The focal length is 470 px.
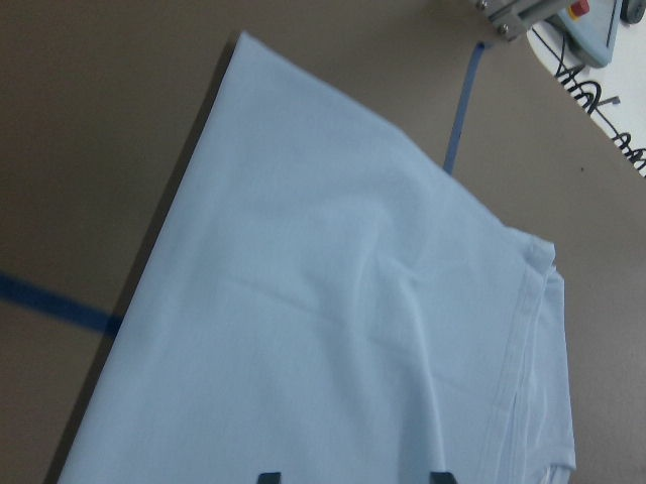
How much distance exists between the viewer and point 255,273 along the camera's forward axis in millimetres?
254

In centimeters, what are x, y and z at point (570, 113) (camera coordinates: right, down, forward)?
(26.4, -14.0, 50.0)

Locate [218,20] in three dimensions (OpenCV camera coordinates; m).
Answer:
(-0.060, -0.128, 0.267)

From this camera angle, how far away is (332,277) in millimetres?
284

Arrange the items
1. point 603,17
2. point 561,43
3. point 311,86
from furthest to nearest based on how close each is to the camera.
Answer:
point 603,17
point 561,43
point 311,86

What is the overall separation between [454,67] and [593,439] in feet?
1.166

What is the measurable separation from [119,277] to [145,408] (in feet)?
0.198

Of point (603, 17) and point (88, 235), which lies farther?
point (603, 17)

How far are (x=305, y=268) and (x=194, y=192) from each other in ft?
0.251

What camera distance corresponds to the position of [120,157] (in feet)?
0.732

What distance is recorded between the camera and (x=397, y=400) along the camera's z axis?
29.8 centimetres

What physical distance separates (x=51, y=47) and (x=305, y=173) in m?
0.142

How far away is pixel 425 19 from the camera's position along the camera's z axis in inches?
14.94

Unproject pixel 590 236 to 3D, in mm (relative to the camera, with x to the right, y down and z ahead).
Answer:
(277, -9, 485)

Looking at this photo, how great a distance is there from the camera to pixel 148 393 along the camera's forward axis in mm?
213

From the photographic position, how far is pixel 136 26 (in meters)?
0.239

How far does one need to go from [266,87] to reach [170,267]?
0.123 m

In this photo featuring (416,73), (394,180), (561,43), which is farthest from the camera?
(561,43)

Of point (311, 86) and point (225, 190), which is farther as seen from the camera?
point (311, 86)

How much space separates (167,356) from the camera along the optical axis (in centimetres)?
22.0

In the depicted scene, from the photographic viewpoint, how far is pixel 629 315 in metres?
0.508

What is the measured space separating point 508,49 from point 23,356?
17.81 inches

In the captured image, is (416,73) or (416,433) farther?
(416,73)
